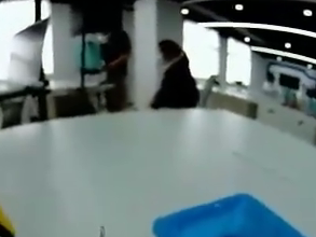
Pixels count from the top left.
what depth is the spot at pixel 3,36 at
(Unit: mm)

3131 millimetres.

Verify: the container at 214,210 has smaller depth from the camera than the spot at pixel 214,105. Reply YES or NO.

YES.

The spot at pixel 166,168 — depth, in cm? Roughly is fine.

39 centimetres.

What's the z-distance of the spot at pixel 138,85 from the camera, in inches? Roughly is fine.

167 inches.

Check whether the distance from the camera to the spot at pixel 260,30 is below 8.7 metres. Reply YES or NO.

YES.

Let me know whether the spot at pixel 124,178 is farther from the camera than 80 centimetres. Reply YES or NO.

NO.

